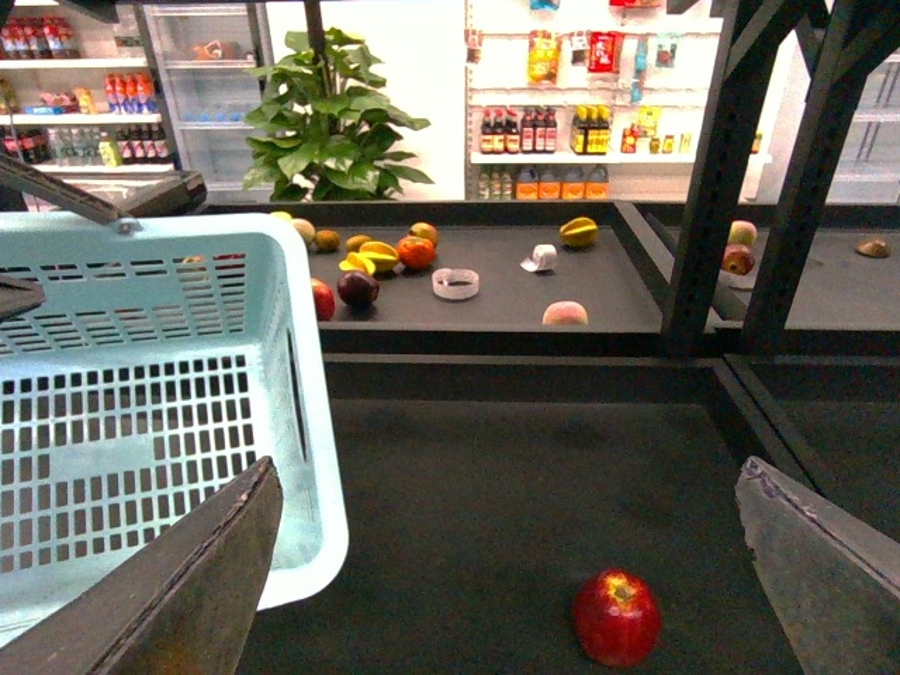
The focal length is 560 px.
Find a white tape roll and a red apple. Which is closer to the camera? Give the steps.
White tape roll: pixel (453, 281), depth ~ 119.9 cm
Red apple: pixel (618, 616), depth ~ 48.2 cm
Comparison: 48.2 < 119.9
Closer to the camera: red apple
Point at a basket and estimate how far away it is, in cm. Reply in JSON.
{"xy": [142, 381], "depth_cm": 53.5}
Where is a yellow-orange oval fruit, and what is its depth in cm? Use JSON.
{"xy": [377, 256], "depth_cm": 126.0}
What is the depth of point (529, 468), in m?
0.73
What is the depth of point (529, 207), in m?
1.54
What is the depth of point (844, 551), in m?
0.07
